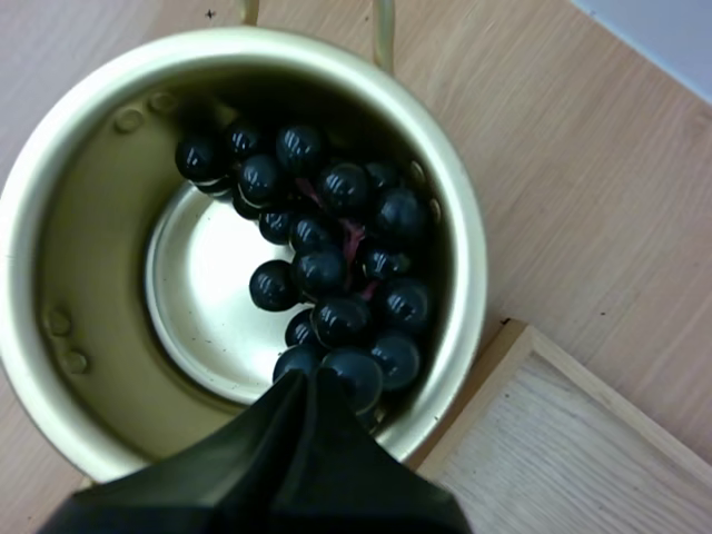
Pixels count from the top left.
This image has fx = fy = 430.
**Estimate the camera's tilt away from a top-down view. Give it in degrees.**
3

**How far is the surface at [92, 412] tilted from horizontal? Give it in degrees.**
82

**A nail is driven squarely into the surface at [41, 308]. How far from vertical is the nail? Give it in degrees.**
77

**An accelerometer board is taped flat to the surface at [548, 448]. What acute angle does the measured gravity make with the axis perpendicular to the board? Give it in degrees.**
1

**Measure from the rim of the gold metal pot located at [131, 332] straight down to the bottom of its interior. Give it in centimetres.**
7.4

